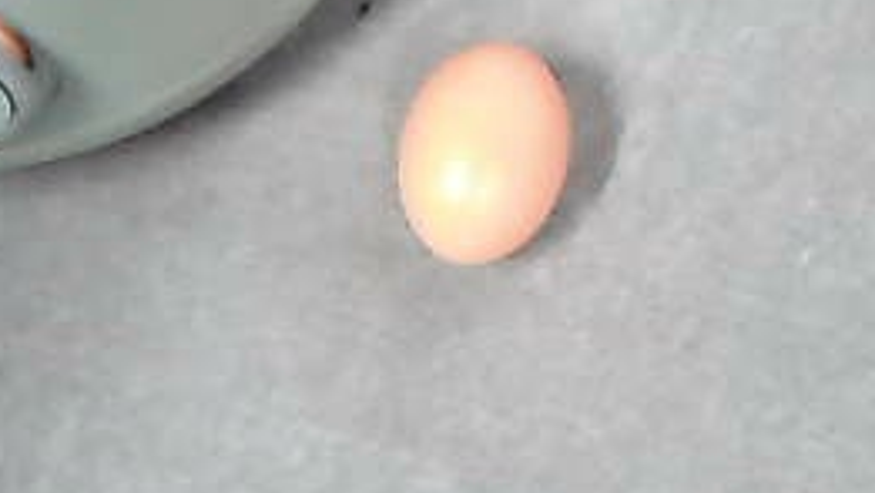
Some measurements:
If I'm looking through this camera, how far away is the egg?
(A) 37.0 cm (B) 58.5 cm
(A) 37.0 cm

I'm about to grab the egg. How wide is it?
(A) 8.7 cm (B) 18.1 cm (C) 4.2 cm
(C) 4.2 cm

